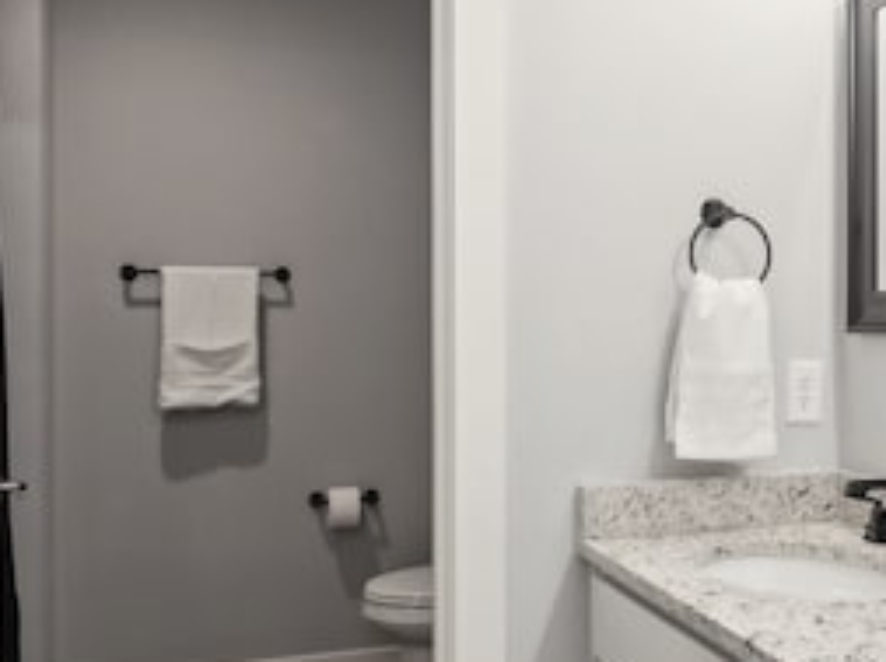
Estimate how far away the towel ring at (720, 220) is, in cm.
193.1
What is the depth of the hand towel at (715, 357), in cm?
184.1
